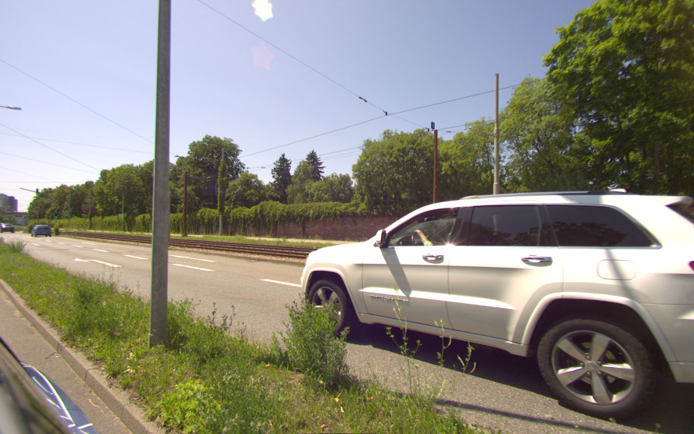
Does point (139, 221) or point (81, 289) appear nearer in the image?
point (81, 289)

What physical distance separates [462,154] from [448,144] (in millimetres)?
2902

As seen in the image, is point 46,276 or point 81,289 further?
point 46,276

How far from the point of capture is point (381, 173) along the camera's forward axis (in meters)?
25.6

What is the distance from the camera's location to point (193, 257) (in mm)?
18889

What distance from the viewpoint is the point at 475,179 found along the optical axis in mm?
23221

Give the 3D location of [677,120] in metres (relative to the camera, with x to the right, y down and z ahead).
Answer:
(13.92, -3.83, 14.95)

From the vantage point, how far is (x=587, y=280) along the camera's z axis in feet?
9.25

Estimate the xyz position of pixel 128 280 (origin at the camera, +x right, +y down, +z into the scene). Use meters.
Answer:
(-5.98, 1.75, 10.14)

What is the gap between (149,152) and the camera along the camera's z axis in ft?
12.7

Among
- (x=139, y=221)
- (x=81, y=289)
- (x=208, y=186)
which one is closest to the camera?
(x=81, y=289)

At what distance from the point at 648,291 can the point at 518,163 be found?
2106 centimetres

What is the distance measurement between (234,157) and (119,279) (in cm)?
4462

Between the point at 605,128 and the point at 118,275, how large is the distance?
885 inches

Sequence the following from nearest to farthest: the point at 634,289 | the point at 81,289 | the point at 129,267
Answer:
the point at 634,289 → the point at 81,289 → the point at 129,267

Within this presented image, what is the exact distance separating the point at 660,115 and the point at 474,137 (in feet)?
29.7

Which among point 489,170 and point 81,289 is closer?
point 81,289

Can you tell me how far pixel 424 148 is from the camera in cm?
2409

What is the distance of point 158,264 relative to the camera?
14.7m

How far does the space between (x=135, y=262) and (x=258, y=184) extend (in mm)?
33353

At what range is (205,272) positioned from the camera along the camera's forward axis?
12306 millimetres

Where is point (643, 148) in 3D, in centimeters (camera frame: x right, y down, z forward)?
(1520, -327, 1812)

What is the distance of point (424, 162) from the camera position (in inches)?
947
